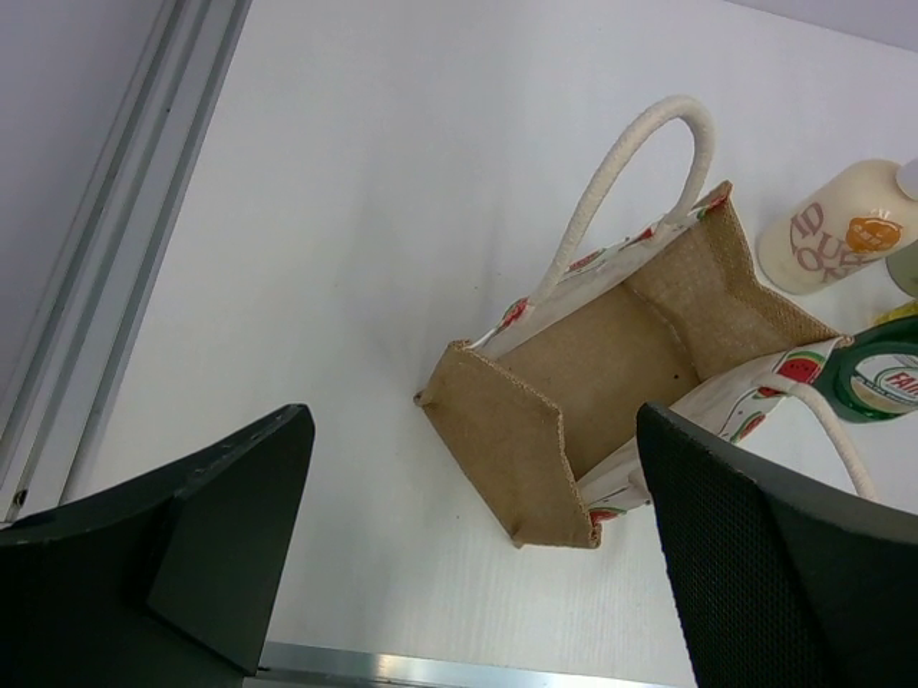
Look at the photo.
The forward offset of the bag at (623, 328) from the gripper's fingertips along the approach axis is 24 cm.
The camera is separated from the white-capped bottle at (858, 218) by 43 cm.
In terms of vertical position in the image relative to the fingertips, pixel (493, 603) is further down.
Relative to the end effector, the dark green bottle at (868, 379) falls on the right.
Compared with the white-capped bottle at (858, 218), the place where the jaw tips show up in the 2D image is lower.
